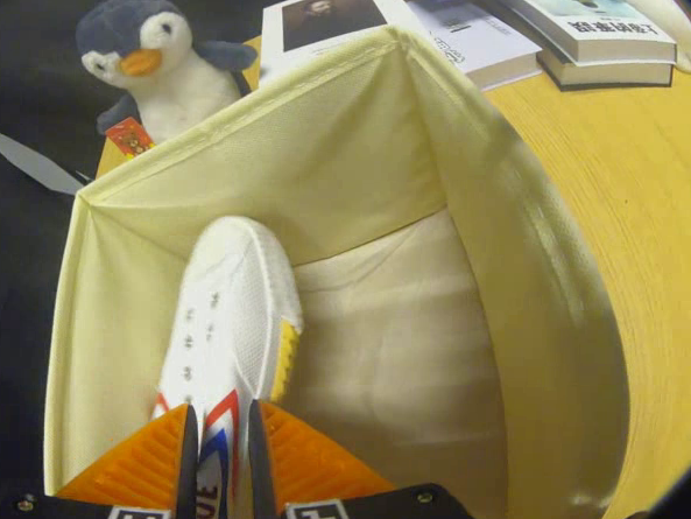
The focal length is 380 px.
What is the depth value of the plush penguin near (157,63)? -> 25.3 centimetres or so.
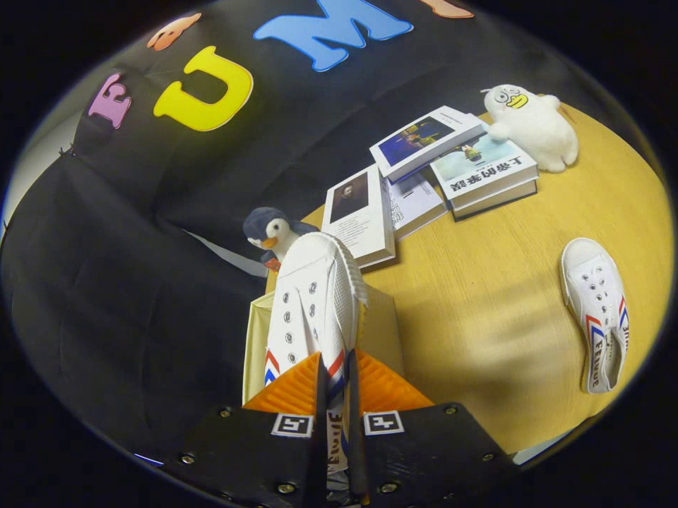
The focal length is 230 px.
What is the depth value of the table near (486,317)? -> 27.2 centimetres or so.
